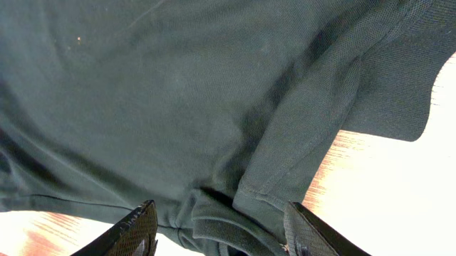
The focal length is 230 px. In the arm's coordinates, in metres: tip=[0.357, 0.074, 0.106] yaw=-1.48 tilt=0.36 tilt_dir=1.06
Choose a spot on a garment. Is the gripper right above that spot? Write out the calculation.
Garment: pixel (179, 102)
Spot straight below the gripper: (262, 143)
Gap right in the image ≈ -0.085 m
Gap up in the image ≈ 0.029 m
Image right, in the arm's axes = (cos(yaw), sin(yaw)) = (cos(-1.48), sin(-1.48)) = (0.091, -0.996)
Image up, in the arm's axes = (-sin(yaw), cos(yaw)) = (0.996, 0.091)
Move = gap right × image right + gap up × image up = -0.085 × (0.091, -0.996) + 0.029 × (0.996, 0.091) = (0.021, 0.087) m
Target = tip + move = (0.357, 0.074) + (0.021, 0.087) = (0.378, 0.161) m
Distance to move = √(0.021² + 0.087²) = 0.089 m
Lined up (within 0.02 m)? 0.089 ≥ 0.02, so no
